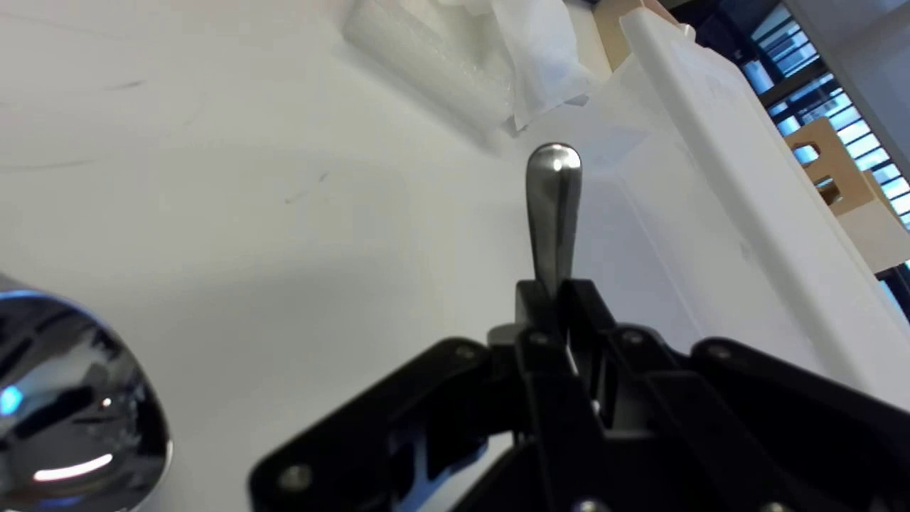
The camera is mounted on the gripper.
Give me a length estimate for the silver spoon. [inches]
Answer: 2.0 in
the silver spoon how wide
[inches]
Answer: 0.6 in
